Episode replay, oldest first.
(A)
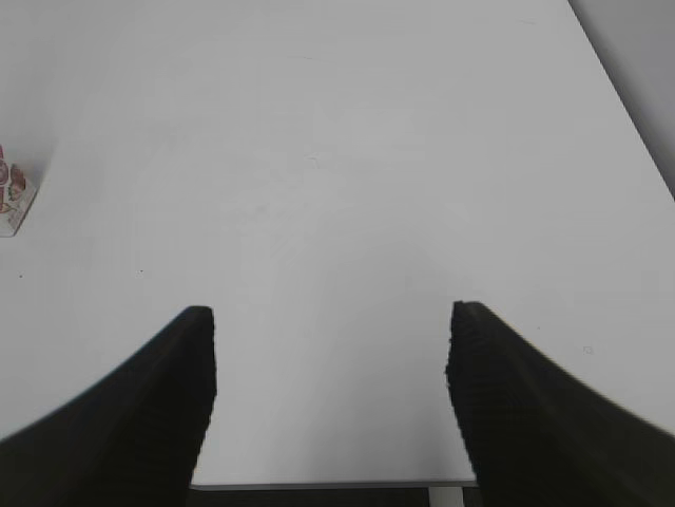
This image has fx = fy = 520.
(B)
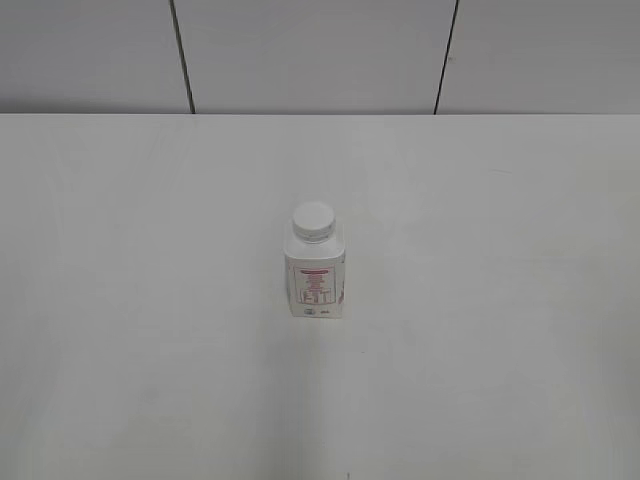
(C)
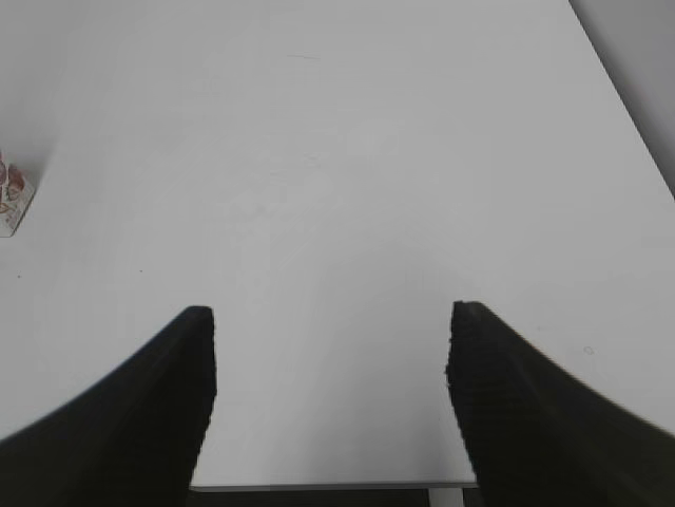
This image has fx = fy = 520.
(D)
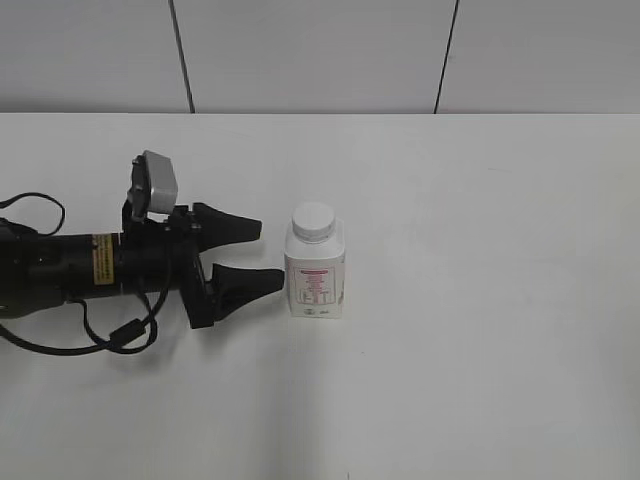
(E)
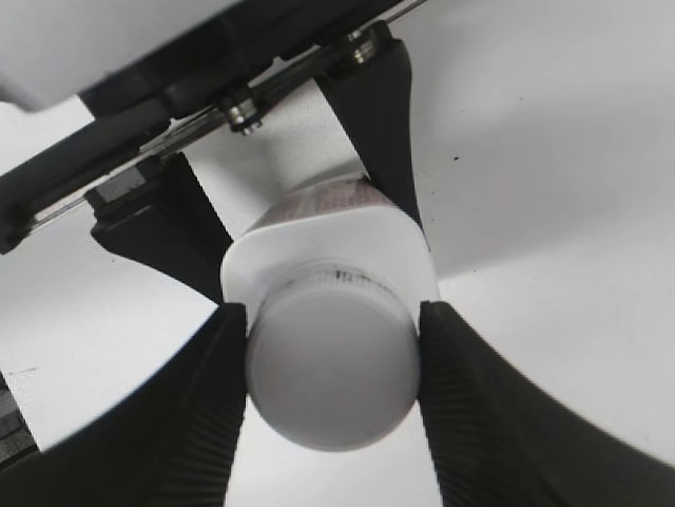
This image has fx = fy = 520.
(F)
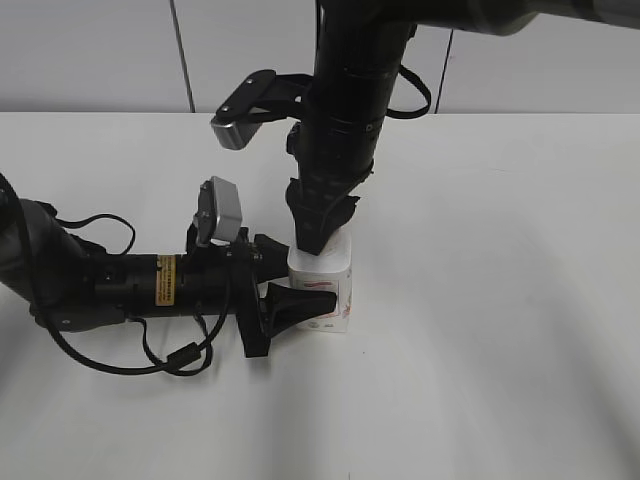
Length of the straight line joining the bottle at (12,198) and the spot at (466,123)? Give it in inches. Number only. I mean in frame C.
16.2
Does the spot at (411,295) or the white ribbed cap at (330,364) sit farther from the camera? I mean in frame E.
spot at (411,295)
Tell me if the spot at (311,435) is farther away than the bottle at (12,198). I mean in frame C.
No.
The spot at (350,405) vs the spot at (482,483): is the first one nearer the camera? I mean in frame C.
No.
